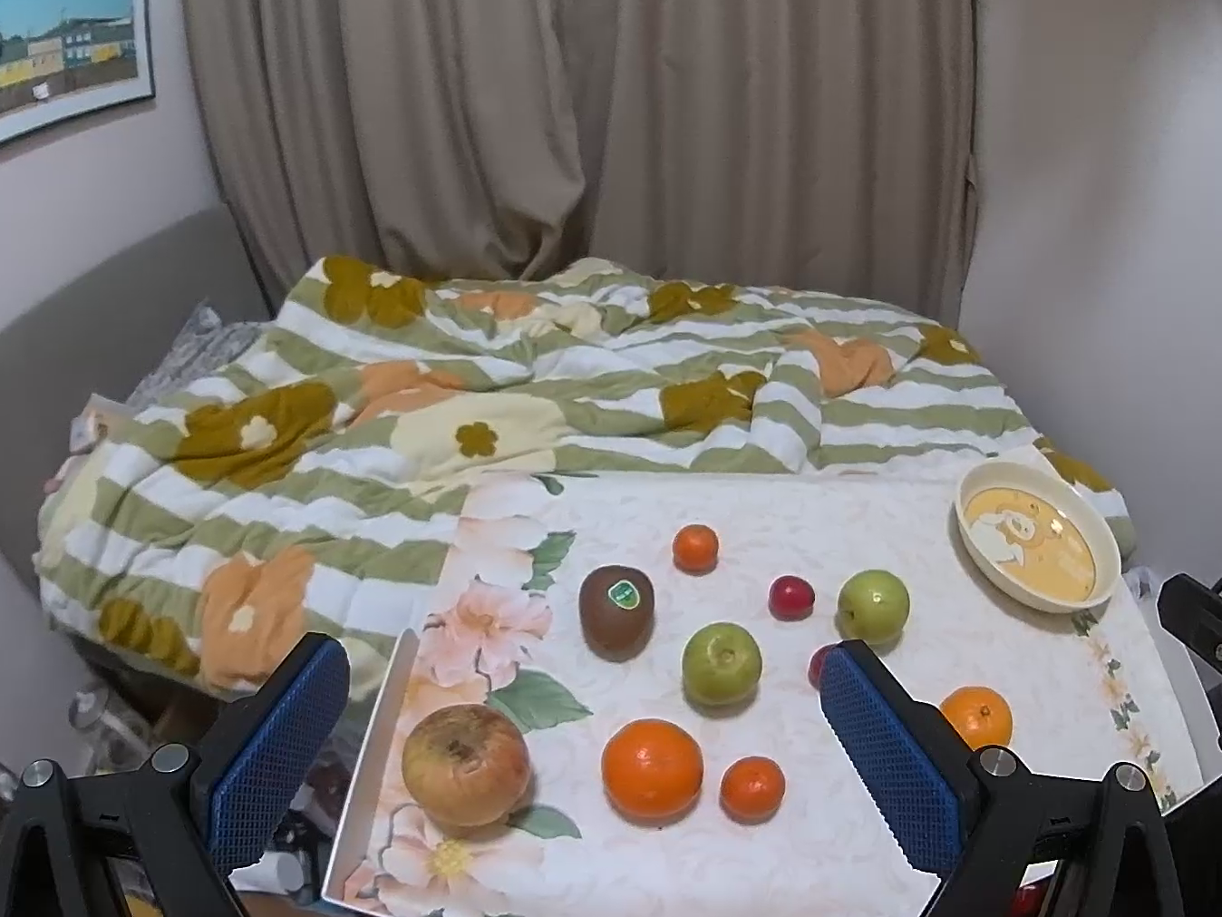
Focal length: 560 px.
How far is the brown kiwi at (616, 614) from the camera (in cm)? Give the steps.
Real size ~ 5.1 cm
Opposite edges: (579, 614), (654, 614)
Size in the image = 654 - 579 = 75 px
Distance = focal length * real size / size in the image = 560 * 5.1 / 75 = 38.1 cm
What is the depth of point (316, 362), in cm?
103.5
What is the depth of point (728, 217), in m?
1.400
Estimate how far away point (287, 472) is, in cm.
86.7
